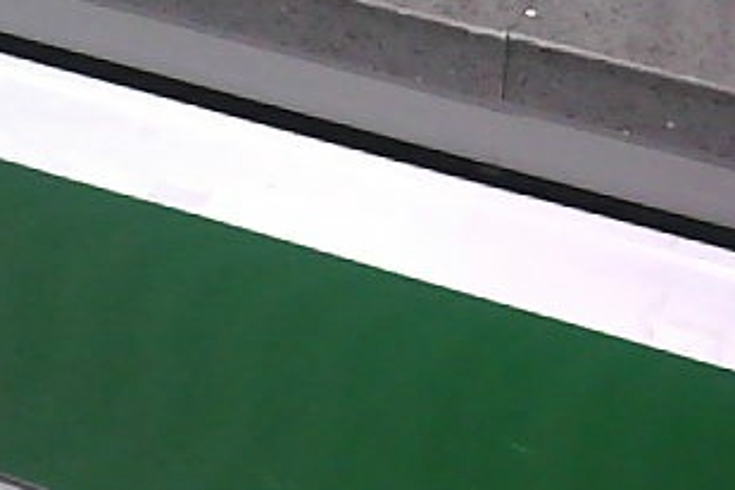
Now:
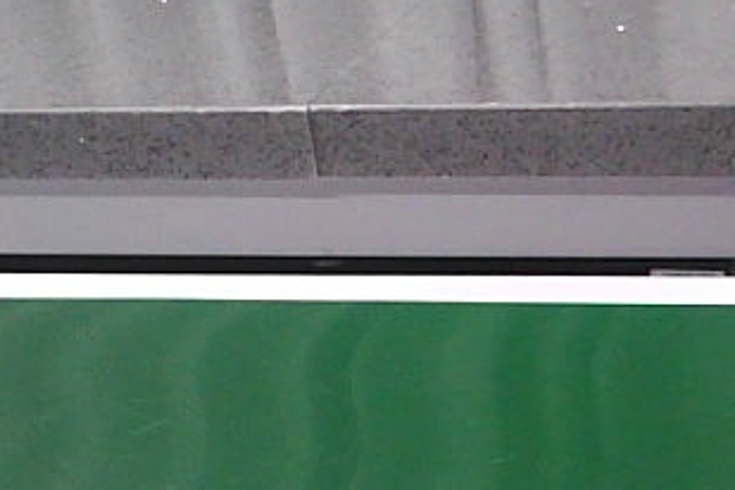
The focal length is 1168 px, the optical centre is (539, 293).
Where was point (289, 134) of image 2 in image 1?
[482, 55]
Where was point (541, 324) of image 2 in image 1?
[691, 389]
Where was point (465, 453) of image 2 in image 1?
out of view
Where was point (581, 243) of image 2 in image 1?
out of view
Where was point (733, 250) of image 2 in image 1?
out of view
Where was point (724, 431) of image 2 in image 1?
out of view
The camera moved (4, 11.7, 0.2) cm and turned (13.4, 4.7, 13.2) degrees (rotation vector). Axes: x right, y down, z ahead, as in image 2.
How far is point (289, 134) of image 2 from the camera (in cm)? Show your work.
Same point in image 1: (482, 55)
Lens distortion: small
Corrected for the turn = (482, 55) rotated by (-13.4, -4.7, -13.2) degrees = (366, 358)
Shift in y = 358 − 134 = 224 px
Pixels from centre = 358 − 293 = 65 px
Depth = (focal length × move down − pixels from centre × move ahead) / shift = (1168 × 11.7 − 65 × 0.2) / 224 = (13665.6 − 13) / 224 = 13652.6 / 224 = 60.9 cm
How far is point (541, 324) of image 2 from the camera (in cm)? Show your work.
Same point in image 1: (691, 389)
Lens distortion: small
Corrected for the turn = (691, 389) rotated by (-13.4, -4.7, -13.2) degrees = (650, 642)
Shift in y = 642 − 324 = 318 px
Pixels from centre = 642 − 293 = 349 px
Depth = (focal length × move down − pixels from centre × move ahead) / shift = (1168 × 11.7 − 349 × 0.2) / 318 = (13665.6 − 69.8) / 318 = 13595.8 / 318 = 42.8 cm
